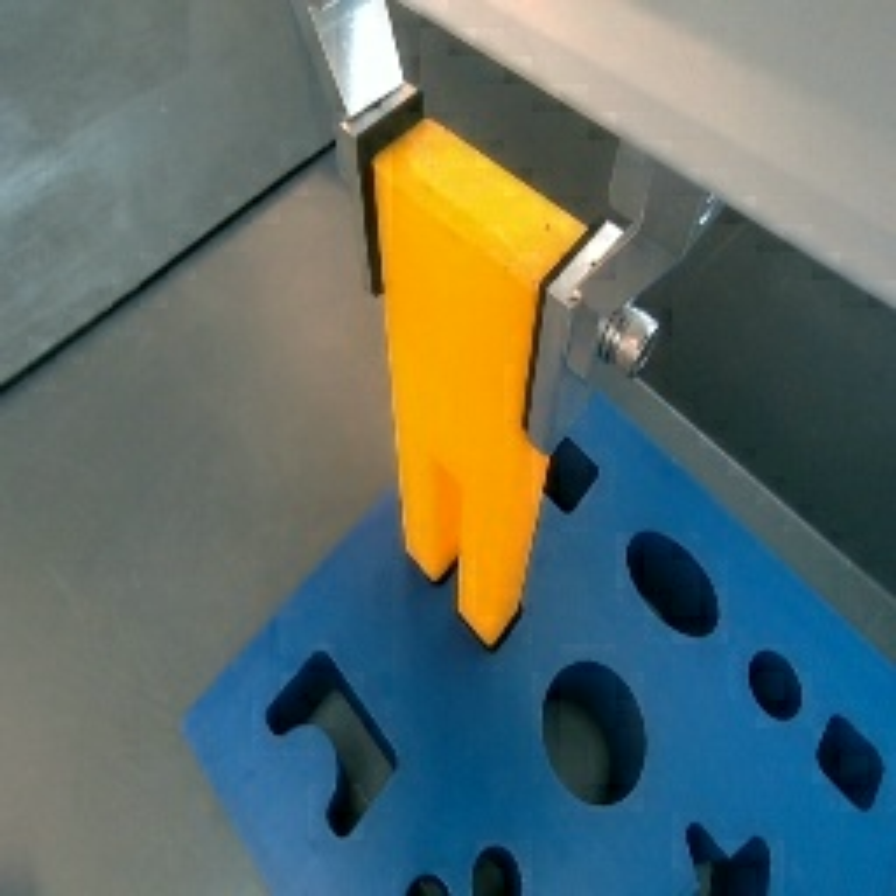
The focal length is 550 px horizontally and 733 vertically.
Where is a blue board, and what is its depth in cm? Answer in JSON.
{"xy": [750, 733], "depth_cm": 22.5}
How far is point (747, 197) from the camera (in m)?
0.069
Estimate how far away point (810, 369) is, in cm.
29.3
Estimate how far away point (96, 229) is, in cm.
37.5
